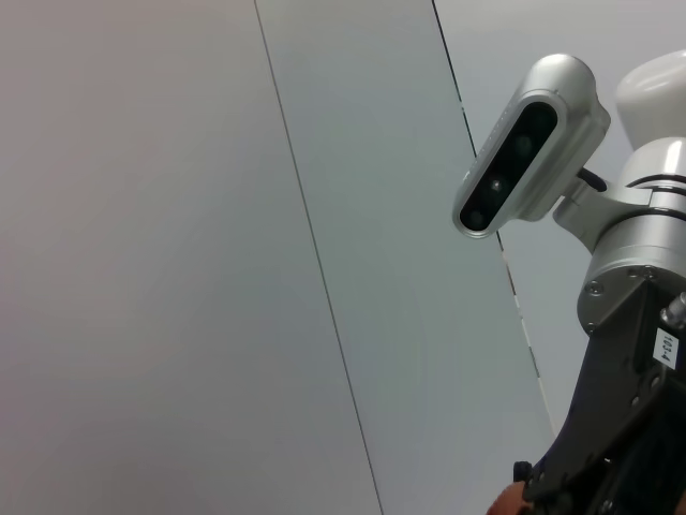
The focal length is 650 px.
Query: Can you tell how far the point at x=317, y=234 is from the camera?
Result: 0.618 m
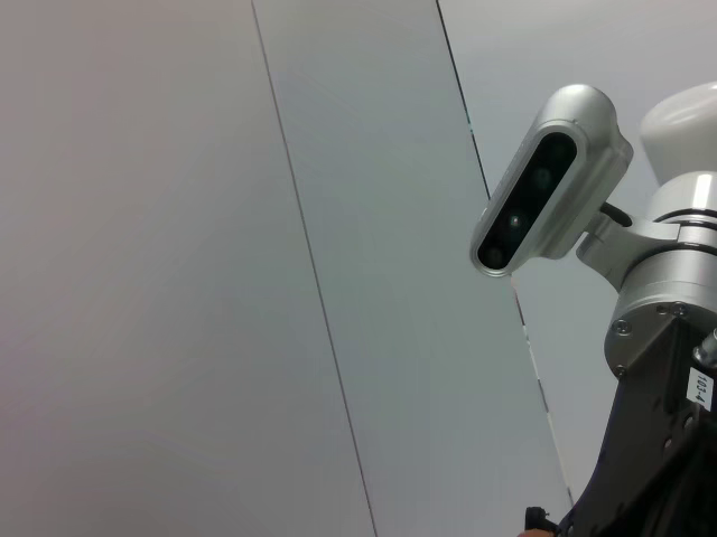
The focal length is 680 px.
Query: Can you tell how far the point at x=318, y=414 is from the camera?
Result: 0.558 m
